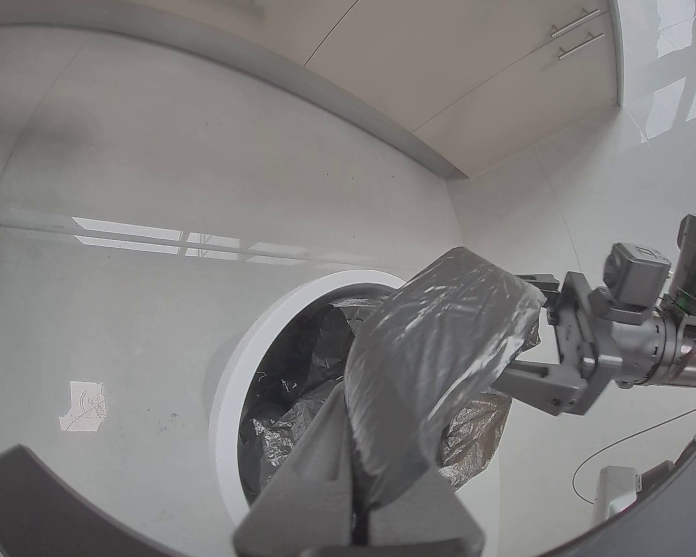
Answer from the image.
Q1. closest to cam between the surface at x=226, y=295 and the surface at x=382, y=211?
A1. surface at x=226, y=295

Q2. Check whether the distance from the camera to the surface at x=304, y=247 is below 0.67m. Yes or no?
A2. Yes

Q3. Give the depth of the surface at x=555, y=386 relative to the camera. [m] Digits only.
A3. 0.11

Q4. Give the range difference of the surface at x=575, y=255 relative to the surface at x=204, y=74. [m] Digits only.
A4. 0.25

Q5. In this picture, how far from the camera is the surface at x=243, y=45 (m)? Digits only.
A5. 0.36

Q6. How far apart are the surface at x=204, y=74 and the surface at x=243, y=45 in real space, point to point (m)? Digits only.
A6. 0.10

Q7. how far is the surface at x=575, y=255 from the surface at x=382, y=211 in real life
[m] Digits only.
A7. 0.67

